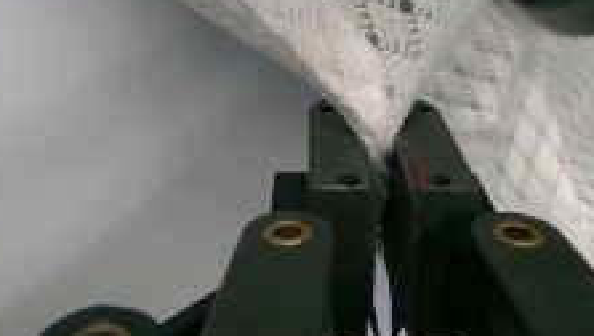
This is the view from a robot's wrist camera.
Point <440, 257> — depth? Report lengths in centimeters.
Approx. 7.6cm.
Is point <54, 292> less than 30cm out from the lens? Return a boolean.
True
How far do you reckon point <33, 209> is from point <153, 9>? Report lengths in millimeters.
Approx. 64mm.
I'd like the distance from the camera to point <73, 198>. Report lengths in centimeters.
Approx. 14.6cm.
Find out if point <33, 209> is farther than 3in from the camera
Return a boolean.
True
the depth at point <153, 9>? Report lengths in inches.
Approx. 6.5in.
